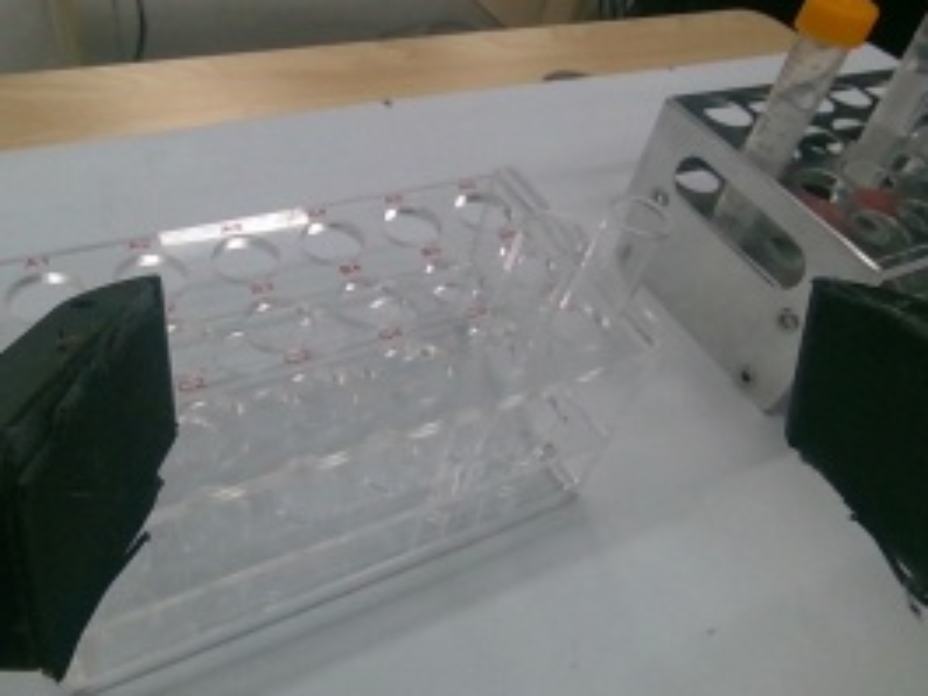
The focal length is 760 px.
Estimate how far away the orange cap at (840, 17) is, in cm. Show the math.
True size ≈ 2.2 cm
Edge pixels: (802, 3), (871, 30)
Size in pixels = √((871 − 802)² + (30 − 3)²) = 74 px
Distance = focal length × true size / size in pixels = 760 × 2.2 / 74 = 22.6 cm
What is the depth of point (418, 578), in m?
0.215
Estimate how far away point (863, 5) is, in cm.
23.3
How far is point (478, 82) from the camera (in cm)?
47.3
